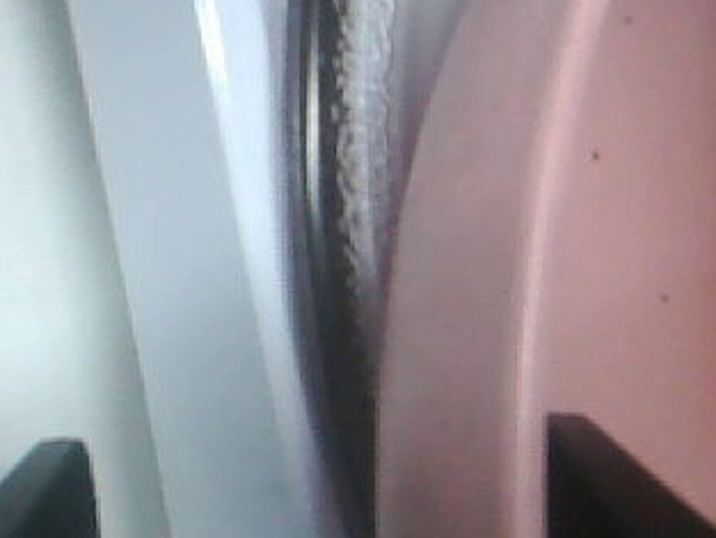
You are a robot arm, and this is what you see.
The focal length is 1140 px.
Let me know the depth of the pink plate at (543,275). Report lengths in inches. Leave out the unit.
3.6
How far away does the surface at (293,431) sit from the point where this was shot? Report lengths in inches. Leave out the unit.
4.8
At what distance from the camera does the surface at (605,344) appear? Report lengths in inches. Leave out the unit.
5.6
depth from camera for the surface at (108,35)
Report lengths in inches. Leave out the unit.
5.2
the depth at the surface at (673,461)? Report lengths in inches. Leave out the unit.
5.8
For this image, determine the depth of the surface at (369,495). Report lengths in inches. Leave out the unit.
4.9
